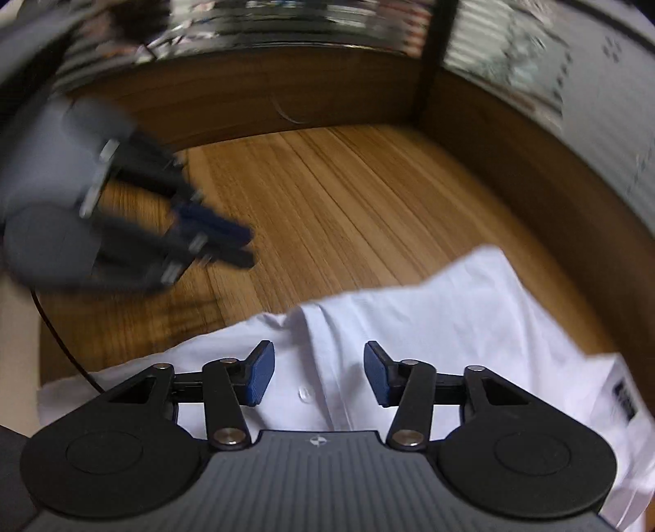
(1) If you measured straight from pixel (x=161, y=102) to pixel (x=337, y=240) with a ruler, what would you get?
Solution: The distance separating pixel (x=161, y=102) and pixel (x=337, y=240) is roughly 29.3 centimeters.
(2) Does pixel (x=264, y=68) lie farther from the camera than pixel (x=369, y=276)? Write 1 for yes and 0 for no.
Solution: 1
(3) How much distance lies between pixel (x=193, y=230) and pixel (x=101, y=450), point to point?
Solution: The real-world distance between pixel (x=193, y=230) and pixel (x=101, y=450) is approximately 14.5 centimeters.
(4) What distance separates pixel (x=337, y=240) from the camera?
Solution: Measured from the camera, pixel (x=337, y=240) is 27.6 centimeters away.
